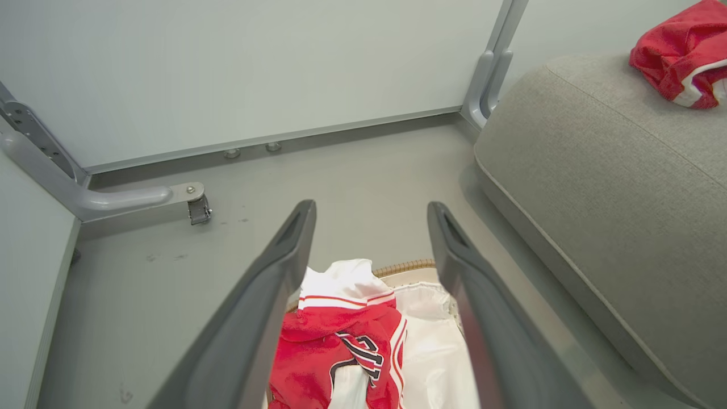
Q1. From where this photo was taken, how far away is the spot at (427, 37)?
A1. ~62.0 cm.

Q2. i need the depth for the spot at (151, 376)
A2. ~39.7 cm.

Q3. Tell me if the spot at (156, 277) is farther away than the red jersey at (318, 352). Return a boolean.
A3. True

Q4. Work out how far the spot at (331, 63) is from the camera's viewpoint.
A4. ~58.1 cm.

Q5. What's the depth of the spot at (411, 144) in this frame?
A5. ~80.3 cm.

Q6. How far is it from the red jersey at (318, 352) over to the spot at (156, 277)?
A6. ~38.8 cm.

